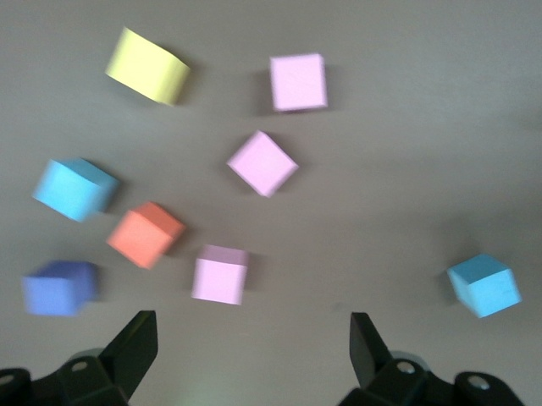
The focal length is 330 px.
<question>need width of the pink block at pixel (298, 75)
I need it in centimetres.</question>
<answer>I'd put it at 6.4cm.</answer>
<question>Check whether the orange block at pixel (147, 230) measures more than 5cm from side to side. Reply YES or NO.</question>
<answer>YES</answer>
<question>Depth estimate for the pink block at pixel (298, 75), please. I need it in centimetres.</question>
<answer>About 40.0cm.</answer>
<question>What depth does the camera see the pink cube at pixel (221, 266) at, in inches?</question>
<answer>The pink cube at pixel (221, 266) sits about 18.0in away.</answer>
